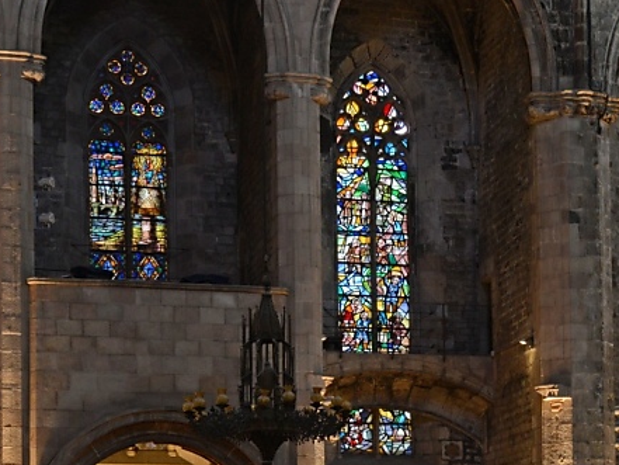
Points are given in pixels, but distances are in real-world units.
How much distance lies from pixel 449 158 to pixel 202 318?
17.7 ft

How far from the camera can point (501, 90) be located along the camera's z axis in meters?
25.5

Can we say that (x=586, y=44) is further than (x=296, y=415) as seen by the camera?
Yes

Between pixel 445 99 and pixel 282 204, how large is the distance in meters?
4.53

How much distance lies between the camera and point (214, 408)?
20.4 metres

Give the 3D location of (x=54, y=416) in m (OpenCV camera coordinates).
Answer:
(-2.55, 1.84, 21.58)

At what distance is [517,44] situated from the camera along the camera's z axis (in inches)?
970

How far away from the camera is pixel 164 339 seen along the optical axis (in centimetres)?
2198

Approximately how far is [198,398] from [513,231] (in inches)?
230

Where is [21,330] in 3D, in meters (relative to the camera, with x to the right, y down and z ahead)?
(-2.88, 0.98, 21.61)

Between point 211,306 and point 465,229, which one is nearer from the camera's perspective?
point 211,306

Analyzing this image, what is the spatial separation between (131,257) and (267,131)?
2.83m

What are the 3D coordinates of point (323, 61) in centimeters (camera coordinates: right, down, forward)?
(15, -183, 2293)

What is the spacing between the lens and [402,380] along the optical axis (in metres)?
25.4

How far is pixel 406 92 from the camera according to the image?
86.9ft

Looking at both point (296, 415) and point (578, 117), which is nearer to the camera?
point (296, 415)

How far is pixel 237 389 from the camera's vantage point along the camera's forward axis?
72.7ft

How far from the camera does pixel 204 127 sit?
2546 centimetres

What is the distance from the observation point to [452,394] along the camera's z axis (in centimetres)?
2569

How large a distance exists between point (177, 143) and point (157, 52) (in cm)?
112

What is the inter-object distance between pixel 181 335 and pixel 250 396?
120 centimetres
